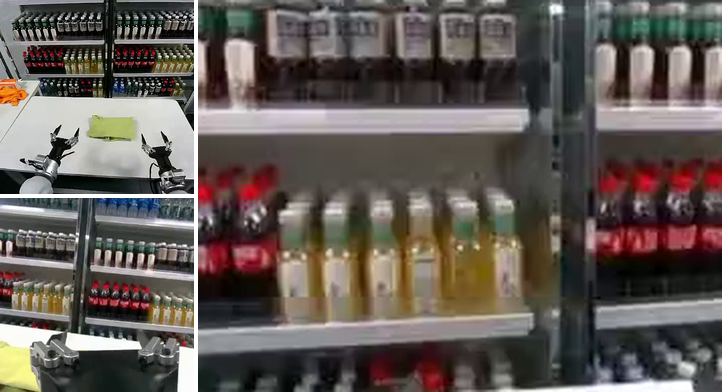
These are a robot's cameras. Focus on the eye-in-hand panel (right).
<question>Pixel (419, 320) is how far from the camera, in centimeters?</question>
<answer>115.7 cm</answer>
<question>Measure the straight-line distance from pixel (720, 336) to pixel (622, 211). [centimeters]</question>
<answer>46.0 cm</answer>
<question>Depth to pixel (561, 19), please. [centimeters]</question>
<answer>105.7 cm</answer>
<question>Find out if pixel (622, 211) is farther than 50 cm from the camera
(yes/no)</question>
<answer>yes</answer>
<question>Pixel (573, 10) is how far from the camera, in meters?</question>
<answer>1.072 m</answer>
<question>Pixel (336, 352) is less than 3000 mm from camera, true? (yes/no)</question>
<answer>yes</answer>
